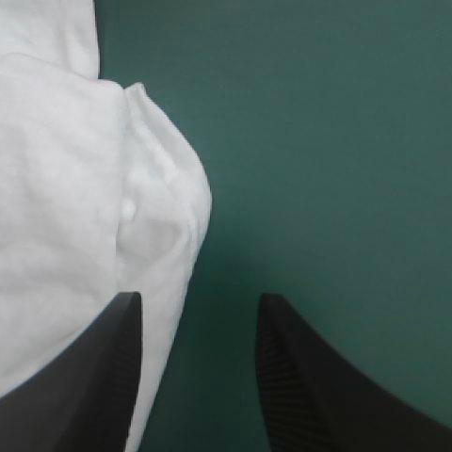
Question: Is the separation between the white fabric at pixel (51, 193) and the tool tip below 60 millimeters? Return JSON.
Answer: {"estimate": false}

